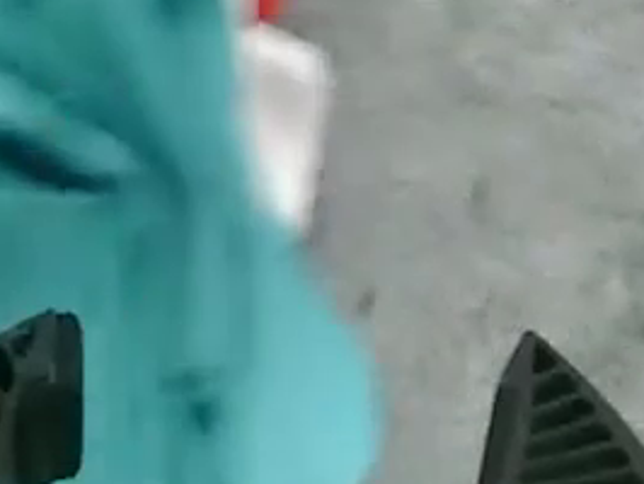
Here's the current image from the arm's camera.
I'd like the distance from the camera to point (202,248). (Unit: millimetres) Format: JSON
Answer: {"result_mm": 160}
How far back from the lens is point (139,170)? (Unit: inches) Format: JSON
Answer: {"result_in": 6.2}
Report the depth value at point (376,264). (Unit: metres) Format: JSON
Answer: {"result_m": 0.259}
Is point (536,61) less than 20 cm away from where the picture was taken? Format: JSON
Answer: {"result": false}
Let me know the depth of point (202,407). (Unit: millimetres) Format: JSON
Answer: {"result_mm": 165}
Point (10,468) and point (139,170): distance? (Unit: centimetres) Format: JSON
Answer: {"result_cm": 5.8}
